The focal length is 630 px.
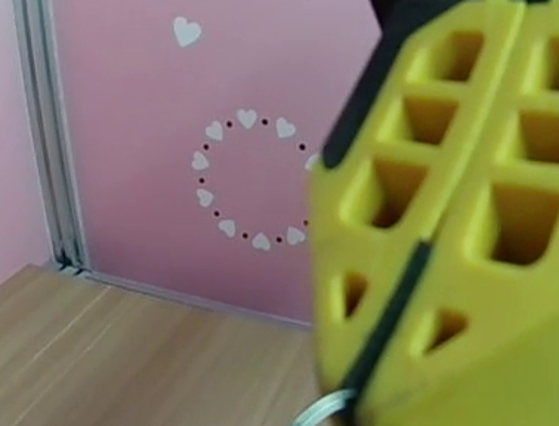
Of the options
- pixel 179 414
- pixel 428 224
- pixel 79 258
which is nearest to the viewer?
pixel 428 224

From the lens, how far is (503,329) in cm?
5.9

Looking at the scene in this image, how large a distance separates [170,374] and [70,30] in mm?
444

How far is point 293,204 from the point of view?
71.5 centimetres

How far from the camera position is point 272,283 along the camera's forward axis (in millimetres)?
769

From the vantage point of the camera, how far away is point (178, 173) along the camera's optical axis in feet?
2.489

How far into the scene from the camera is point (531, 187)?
0.066 metres

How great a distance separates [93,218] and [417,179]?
0.811m

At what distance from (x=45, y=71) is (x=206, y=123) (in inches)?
9.17

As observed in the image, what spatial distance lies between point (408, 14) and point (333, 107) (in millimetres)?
557

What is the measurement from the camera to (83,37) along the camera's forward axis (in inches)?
28.75

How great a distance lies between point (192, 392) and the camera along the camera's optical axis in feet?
1.905

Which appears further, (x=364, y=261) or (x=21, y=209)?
(x=21, y=209)

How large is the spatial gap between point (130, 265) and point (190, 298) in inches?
3.95

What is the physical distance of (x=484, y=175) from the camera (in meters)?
0.071

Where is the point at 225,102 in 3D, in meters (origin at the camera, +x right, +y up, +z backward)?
(-0.060, 0.124, -0.695)

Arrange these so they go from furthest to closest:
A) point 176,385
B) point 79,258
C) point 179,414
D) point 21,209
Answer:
point 79,258, point 21,209, point 176,385, point 179,414

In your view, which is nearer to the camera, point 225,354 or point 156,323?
point 225,354

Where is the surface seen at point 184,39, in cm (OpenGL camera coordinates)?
(-10.6, 19.7, -68.2)

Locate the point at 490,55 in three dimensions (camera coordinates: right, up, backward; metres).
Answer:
(0.029, 0.021, -0.079)

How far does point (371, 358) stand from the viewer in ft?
0.219

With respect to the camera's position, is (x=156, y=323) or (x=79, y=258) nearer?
(x=156, y=323)

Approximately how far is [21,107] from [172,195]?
9.29 inches
